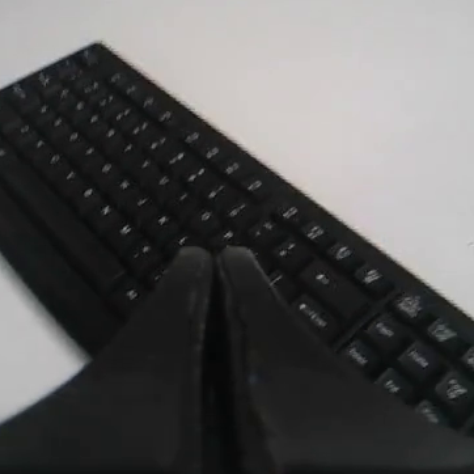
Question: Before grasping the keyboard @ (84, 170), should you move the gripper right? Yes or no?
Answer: No.

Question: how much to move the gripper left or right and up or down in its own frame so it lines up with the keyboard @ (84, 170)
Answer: 7.1 cm left, 7.6 cm down.

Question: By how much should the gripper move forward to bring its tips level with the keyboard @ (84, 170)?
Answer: Approximately 26.1 cm.

